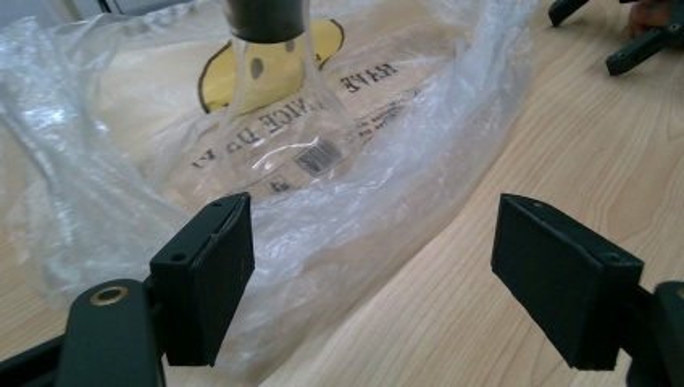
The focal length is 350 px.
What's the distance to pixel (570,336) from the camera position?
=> 2.8 inches
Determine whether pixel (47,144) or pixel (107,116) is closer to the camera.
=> pixel (47,144)
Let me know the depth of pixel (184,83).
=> 9.8 inches
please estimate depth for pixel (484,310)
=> 7.5 inches
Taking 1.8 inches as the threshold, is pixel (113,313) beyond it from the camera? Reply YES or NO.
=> YES
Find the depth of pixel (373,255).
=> 7.7 inches
